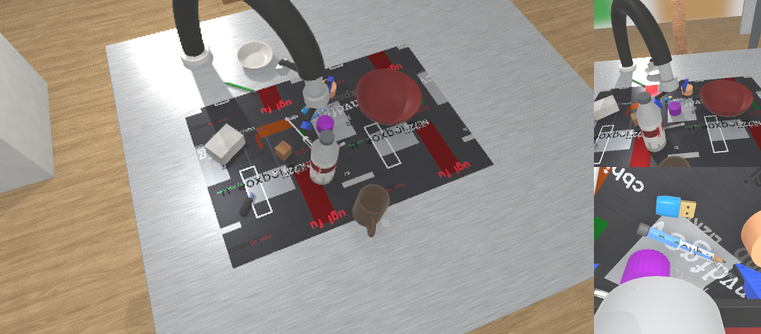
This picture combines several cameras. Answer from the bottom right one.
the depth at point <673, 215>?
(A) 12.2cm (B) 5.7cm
(A)
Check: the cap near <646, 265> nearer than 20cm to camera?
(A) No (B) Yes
(B)
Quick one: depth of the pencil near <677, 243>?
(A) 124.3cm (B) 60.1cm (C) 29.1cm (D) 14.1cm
(D)
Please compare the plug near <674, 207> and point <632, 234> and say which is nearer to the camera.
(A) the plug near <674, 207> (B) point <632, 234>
(A)
